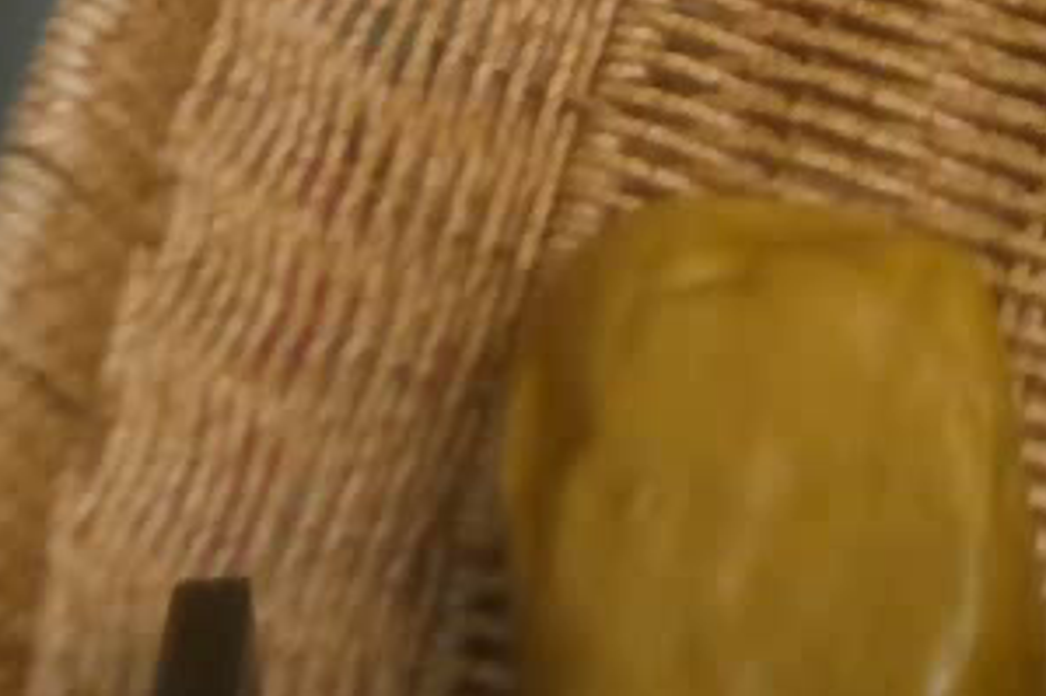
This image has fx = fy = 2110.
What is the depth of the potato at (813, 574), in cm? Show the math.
Physical size ~ 5.3 cm
Endpoints: (513, 595), (1033, 559)
Size in the image = sqrt((1033 - 513)**2 + (595 - 559)**2) = 521 px
Distance from the camera = focal length * physical size / size in the image = 2110 * 5.3 / 521 = 21.5 cm
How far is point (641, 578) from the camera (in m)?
0.219
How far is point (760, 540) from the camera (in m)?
0.217
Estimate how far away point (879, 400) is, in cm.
22.1
